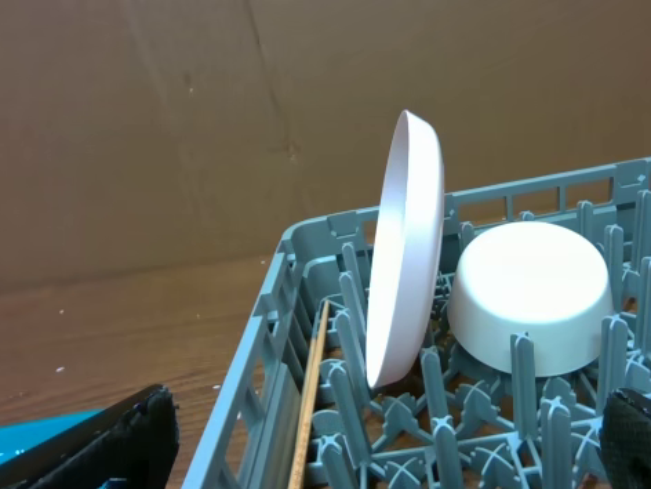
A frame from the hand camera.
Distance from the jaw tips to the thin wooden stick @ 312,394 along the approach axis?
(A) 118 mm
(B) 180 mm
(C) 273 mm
B

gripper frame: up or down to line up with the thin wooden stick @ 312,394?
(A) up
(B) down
B

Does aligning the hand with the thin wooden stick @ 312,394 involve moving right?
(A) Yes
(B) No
B

